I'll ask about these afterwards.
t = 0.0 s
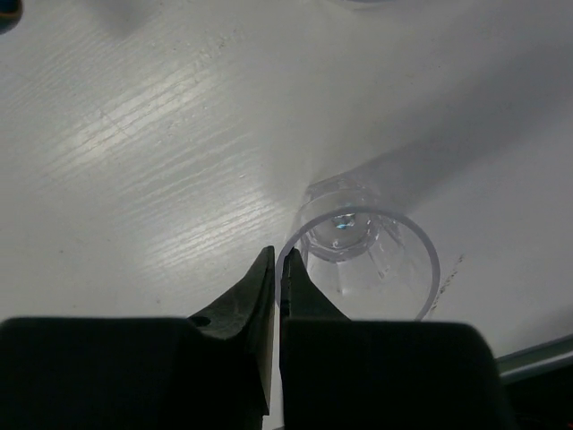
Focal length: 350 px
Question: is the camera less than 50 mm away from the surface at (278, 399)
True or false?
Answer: False.

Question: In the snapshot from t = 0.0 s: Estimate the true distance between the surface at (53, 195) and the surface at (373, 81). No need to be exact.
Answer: 194 mm.

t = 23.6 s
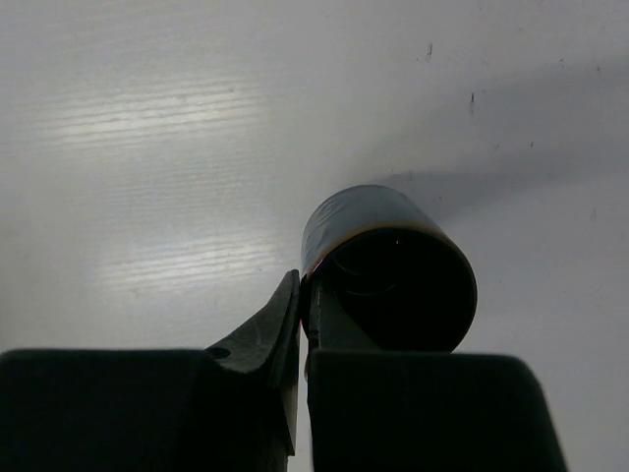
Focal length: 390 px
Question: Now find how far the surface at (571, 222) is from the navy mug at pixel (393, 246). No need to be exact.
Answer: 119 mm.

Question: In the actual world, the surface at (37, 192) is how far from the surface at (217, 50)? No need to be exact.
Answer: 137 mm.

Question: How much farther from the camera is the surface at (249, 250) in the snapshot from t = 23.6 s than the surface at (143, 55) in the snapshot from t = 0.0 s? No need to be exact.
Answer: 60 mm.

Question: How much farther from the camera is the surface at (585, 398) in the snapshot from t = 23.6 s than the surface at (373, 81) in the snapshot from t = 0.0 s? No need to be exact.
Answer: 92 mm.

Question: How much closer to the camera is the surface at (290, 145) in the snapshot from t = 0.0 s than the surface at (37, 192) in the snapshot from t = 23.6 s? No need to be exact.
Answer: 38 mm.

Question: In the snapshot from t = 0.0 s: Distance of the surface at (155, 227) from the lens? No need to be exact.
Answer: 211 mm.

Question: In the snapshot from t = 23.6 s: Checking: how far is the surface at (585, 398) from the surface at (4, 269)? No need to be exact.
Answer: 398 mm.

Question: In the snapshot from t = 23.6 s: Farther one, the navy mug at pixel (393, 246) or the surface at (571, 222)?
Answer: The surface at (571, 222).

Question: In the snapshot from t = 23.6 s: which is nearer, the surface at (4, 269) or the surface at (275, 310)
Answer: The surface at (275, 310).

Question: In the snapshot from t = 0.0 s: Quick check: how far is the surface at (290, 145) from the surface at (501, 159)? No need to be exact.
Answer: 113 mm.

